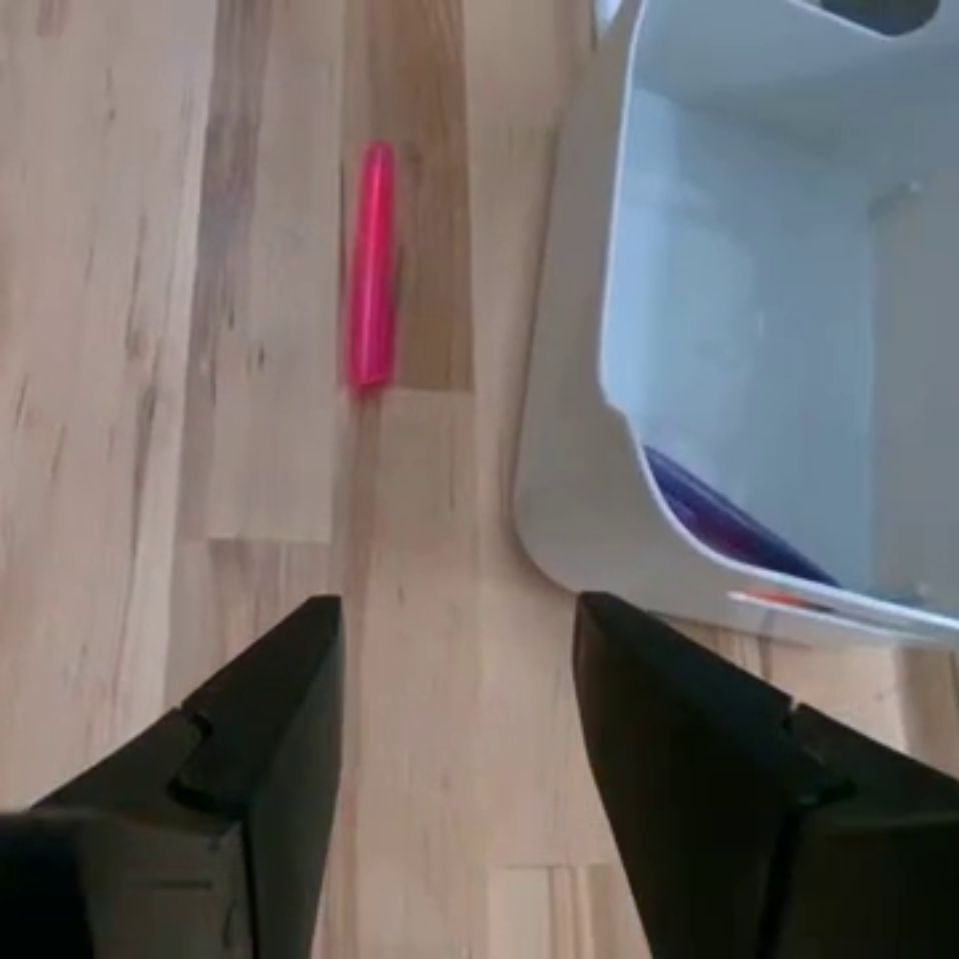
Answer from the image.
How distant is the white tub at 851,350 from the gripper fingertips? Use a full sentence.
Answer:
The gap from the gripper tips to the white tub at 851,350 is around 24.5 cm.
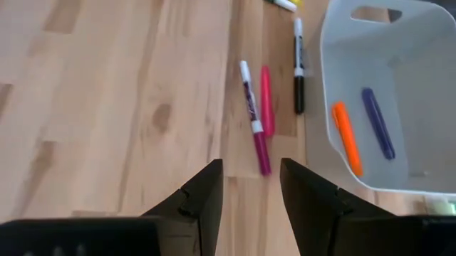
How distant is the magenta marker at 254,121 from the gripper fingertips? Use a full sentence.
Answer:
The gap from the gripper tips to the magenta marker at 254,121 is around 14.5 cm.
